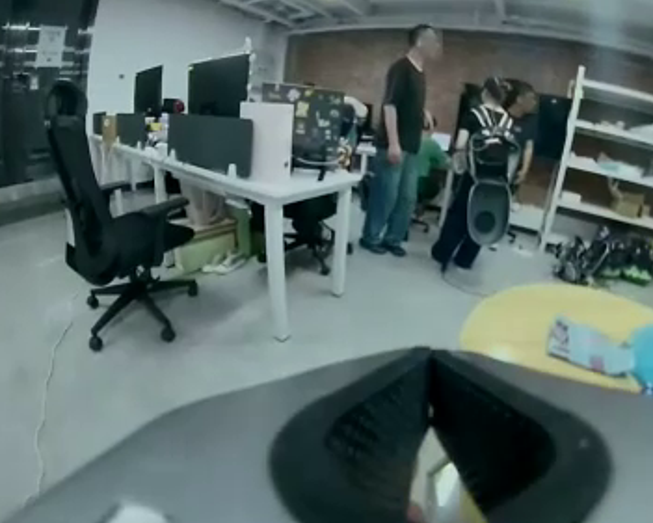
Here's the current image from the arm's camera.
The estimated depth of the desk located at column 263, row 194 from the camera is 1.1 m.
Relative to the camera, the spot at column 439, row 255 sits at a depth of 2.2 m.
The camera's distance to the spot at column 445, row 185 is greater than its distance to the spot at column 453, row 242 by 0.8 m.
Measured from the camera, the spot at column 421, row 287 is 1.9 m away.
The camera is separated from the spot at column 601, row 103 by 1.7 m.
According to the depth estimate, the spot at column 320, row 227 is 1.9 m from the camera.
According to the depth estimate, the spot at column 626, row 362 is 0.3 m from the camera.
